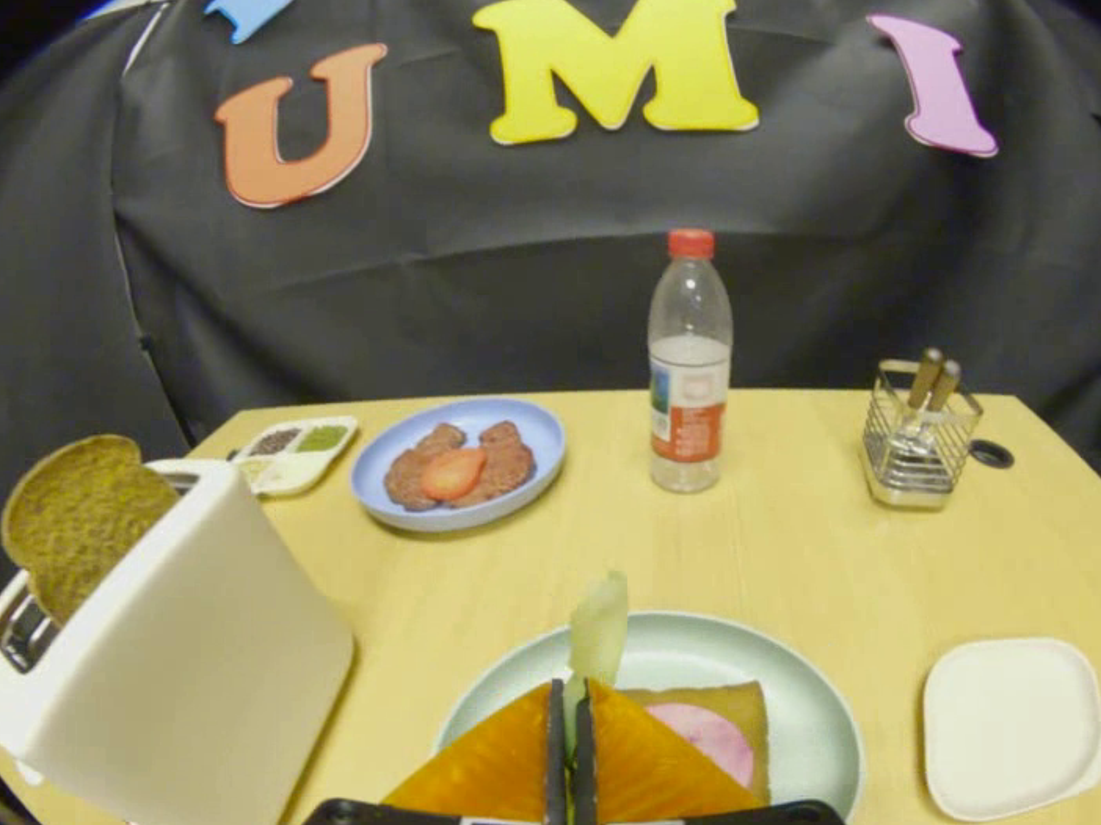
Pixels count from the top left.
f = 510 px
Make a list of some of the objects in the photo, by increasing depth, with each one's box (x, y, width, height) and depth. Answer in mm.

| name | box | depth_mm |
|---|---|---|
| bread slice | [587, 679, 172, 144] | 89 |
| light green plate | [436, 612, 428, 208] | 189 |
| pink ham slice | [646, 703, 110, 84] | 196 |
| bread slice | [620, 681, 150, 124] | 212 |
| clear plastic bottle | [648, 229, 84, 263] | 333 |
| metal wire basket | [863, 359, 120, 151] | 357 |
| brown meat patty | [384, 423, 82, 88] | 435 |
| brown meat patty | [450, 420, 85, 88] | 447 |
| blue plate | [350, 397, 216, 136] | 497 |

